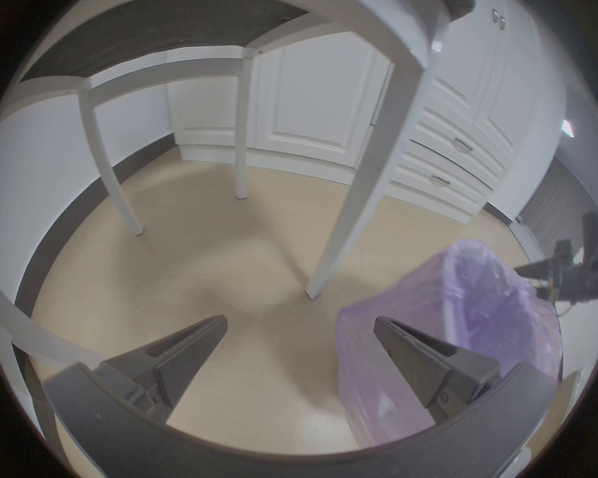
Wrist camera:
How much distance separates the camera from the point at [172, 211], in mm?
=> I'd say 412 millimetres.
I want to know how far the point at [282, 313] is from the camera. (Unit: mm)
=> Looks like 284 millimetres.
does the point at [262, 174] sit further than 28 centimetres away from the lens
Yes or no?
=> Yes.
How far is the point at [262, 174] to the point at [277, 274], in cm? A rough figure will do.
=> roughly 45 centimetres
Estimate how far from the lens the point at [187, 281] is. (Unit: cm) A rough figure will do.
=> I'd say 29 centimetres.
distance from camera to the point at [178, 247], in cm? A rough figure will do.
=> 34 centimetres from the camera.
